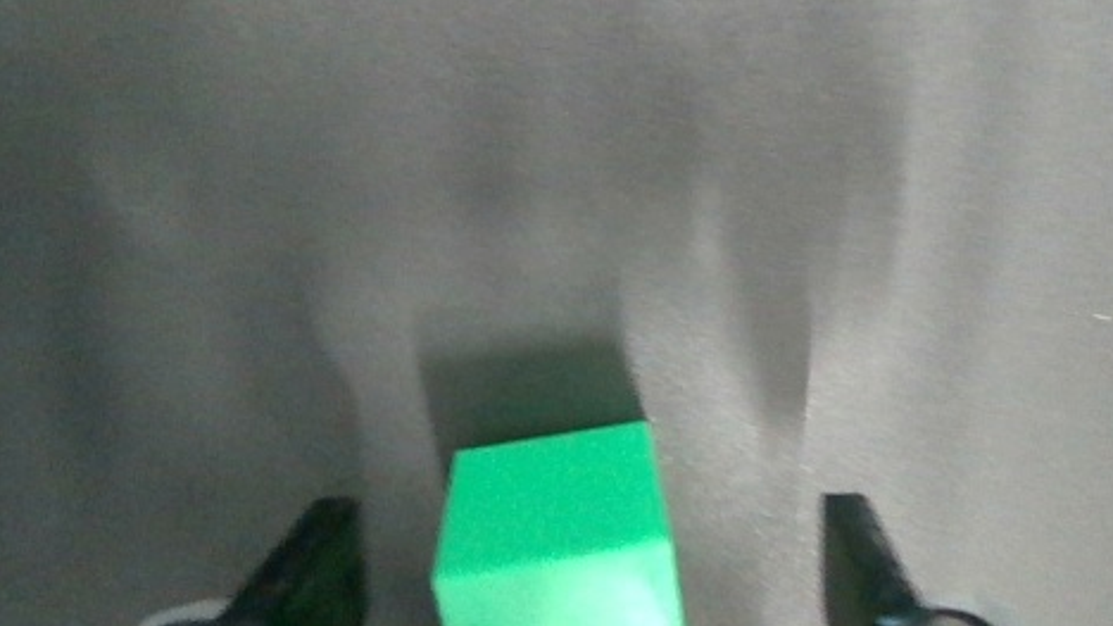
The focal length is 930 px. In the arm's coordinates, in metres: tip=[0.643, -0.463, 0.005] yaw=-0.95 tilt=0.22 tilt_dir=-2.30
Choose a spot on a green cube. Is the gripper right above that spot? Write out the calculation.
Green cube: at (562, 593)
Spot straight below the gripper: (594, 568)
Gap right in the picture ≈ -0.003 m
Gap up in the picture ≈ 0.020 m (as if seen from straight overhead; perspective puts the point's pixel below the landing spot)
Picture right, in the arm's axes = (cos(yaw), sin(yaw)) = (cos(-0.95), sin(-0.95)) = (0.582, -0.813)
Picture up, in the arm's axes = (-sin(yaw), cos(yaw)) = (0.813, 0.582)
Move = gap right × picture right + gap up × picture up = -0.003 × (0.582, -0.813) + 0.020 × (0.813, 0.582) = (0.015, 0.014) m
New position = tip + move = (0.643, -0.463) + (0.015, 0.014) = (0.658, -0.449) m
Distance to move = √(0.015² + 0.014²) = 0.021 m
Lined up (within 0.02 m)? 0.021 ≥ 0.02, so no
